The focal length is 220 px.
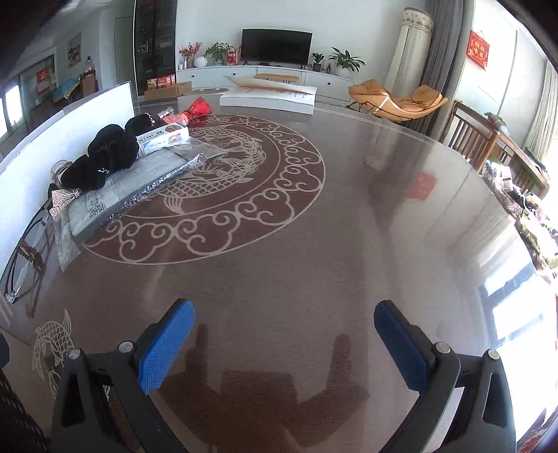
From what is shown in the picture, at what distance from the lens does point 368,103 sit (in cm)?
153.0

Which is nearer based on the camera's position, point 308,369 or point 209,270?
point 308,369

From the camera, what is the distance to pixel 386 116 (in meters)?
1.59

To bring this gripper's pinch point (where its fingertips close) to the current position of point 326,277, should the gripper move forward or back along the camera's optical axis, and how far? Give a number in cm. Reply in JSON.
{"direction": "forward", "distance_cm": 2.8}

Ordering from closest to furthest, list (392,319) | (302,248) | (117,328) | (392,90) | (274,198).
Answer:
(392,319), (117,328), (302,248), (274,198), (392,90)

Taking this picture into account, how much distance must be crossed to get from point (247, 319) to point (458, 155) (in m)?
0.70

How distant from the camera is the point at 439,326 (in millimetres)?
134

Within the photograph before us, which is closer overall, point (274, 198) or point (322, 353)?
point (322, 353)

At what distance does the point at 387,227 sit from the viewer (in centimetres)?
20.0

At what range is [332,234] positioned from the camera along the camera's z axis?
0.18m

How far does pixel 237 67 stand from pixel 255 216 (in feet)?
9.69

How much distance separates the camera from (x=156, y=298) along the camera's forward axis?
12.9 cm

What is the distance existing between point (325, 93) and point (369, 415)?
294.6cm

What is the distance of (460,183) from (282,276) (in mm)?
425

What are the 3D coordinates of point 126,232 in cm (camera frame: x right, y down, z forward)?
(-14.5, -0.7, 16.1)

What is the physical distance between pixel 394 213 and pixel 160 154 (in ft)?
0.97

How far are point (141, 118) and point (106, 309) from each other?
27.5cm

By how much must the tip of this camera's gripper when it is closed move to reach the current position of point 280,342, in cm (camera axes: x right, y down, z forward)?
(-0.2, 2.8, -0.6)

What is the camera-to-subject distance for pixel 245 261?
0.16 m

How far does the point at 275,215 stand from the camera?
19.2 cm

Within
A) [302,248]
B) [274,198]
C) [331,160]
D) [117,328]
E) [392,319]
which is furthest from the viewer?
[331,160]

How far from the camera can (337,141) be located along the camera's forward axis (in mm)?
317

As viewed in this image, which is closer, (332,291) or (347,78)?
(332,291)

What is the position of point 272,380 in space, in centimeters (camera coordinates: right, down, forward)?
(-0.6, 8.3, 10.7)

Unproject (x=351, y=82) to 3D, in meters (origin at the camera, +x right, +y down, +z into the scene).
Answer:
(0.868, -1.976, 2.074)

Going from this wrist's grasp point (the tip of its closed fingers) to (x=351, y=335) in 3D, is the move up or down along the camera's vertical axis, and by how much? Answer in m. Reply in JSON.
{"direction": "down", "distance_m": 0.028}

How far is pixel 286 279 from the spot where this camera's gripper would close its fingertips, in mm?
25
